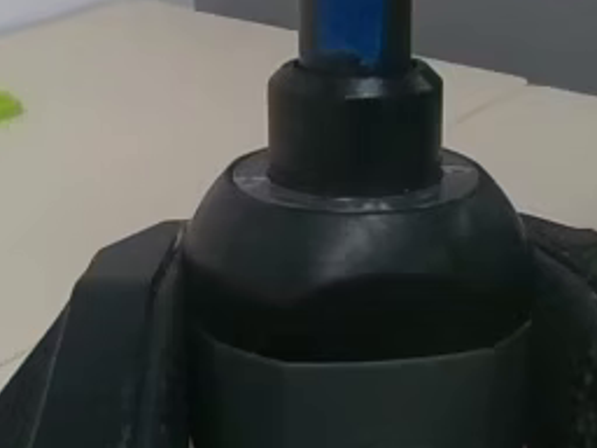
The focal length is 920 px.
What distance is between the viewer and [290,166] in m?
0.081

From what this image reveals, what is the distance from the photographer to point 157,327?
75 mm

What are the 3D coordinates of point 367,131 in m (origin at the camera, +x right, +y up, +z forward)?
(0.006, 0.008, 0.077)

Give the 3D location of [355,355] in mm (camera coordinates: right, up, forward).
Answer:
(5, -11, 75)

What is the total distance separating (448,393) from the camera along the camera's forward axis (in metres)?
0.077

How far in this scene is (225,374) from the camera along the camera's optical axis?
0.261ft

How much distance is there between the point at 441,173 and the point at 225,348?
2.5cm

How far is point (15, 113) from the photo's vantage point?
558mm

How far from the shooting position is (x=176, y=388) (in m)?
0.077

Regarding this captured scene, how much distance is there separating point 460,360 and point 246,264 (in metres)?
0.019

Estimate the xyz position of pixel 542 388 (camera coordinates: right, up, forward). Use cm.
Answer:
(2.2, -1.5, 8.4)

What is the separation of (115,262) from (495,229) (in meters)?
0.034

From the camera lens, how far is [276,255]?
76mm

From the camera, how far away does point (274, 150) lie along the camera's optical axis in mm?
83

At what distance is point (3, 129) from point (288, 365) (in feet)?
1.633

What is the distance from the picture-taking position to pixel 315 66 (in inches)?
3.09
